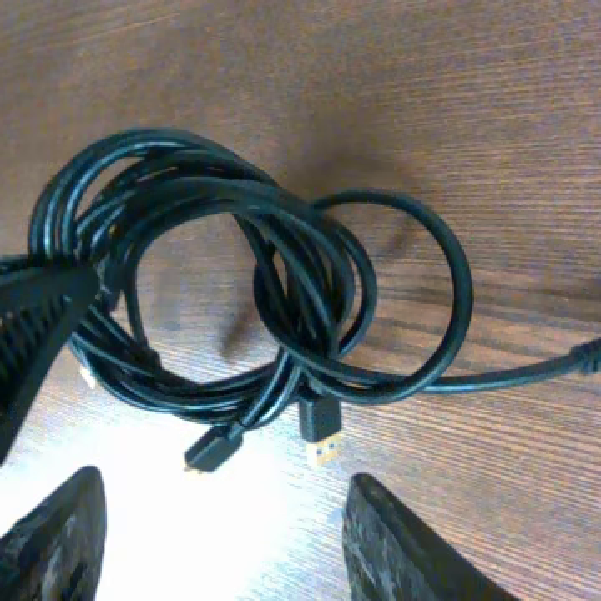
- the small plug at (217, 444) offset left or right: left by 0.5 centimetres
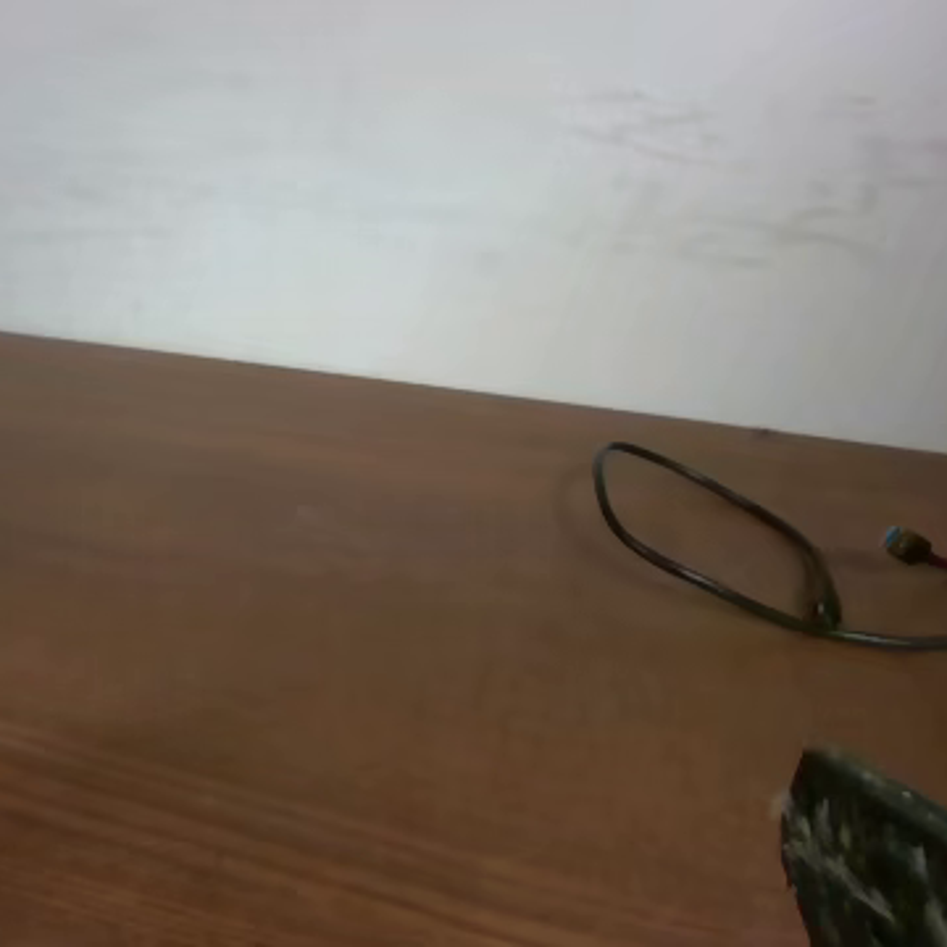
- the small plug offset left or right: right by 25.9 centimetres
